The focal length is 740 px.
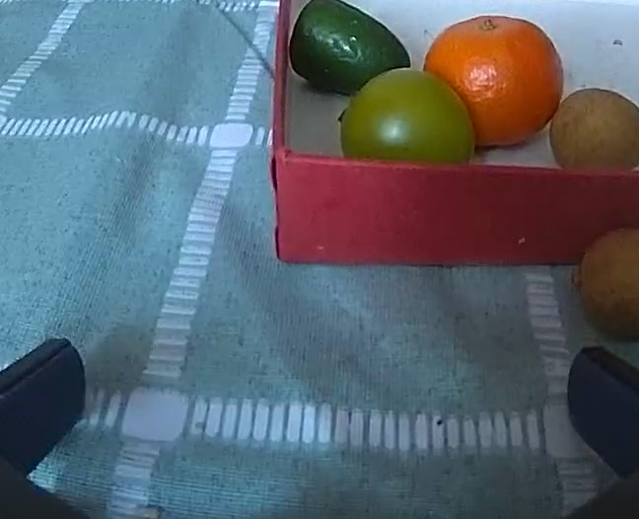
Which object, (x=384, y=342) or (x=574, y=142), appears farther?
(x=574, y=142)

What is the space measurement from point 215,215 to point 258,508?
0.091 meters

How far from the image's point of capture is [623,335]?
168 mm

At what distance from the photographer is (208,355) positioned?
0.544ft

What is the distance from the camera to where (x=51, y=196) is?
0.206 meters

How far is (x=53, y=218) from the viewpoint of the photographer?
19.9 cm

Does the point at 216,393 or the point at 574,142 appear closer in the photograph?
the point at 216,393

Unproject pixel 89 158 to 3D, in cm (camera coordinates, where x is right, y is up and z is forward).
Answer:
(-7.2, 3.1, 22.1)

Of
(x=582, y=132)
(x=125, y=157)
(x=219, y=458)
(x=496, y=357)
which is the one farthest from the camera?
(x=125, y=157)

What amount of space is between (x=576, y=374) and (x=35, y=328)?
12.2 cm

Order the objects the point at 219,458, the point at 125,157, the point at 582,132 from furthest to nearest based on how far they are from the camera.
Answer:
the point at 125,157 → the point at 582,132 → the point at 219,458

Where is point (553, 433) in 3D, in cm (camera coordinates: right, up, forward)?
(5.0, -3.9, 15.1)

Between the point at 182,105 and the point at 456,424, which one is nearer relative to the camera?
the point at 456,424

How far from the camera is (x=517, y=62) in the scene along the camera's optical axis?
20.5cm

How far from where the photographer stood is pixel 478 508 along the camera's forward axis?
0.139 meters

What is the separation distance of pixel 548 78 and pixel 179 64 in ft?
0.447

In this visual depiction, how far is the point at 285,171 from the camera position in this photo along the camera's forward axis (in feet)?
0.546

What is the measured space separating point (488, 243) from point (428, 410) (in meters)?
0.048

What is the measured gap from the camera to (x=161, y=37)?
28.3cm

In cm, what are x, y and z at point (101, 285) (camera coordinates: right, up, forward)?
(-5.5, -0.7, 18.1)

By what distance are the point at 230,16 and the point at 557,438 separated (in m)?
0.224

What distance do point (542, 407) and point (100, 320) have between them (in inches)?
4.13

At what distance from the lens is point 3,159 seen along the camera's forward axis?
220 millimetres
